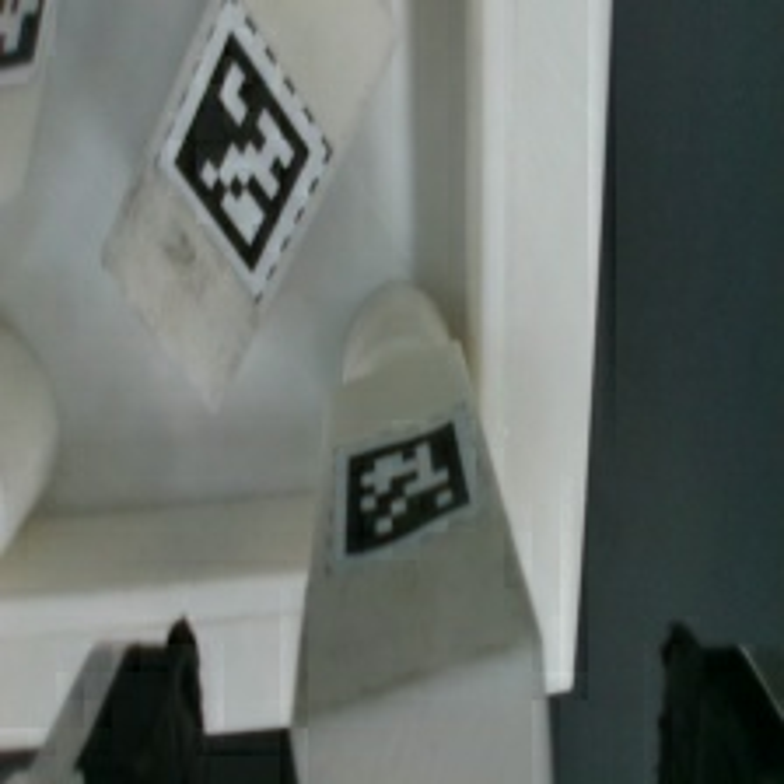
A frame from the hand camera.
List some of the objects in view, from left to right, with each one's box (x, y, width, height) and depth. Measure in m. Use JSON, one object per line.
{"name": "white bottle", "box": [0, 326, 60, 227], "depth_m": 0.148}
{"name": "white box", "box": [0, 0, 609, 693], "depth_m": 0.139}
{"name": "white bottle", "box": [0, 0, 56, 203], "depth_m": 0.130}
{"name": "white bottle", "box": [294, 287, 259, 497], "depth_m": 0.071}

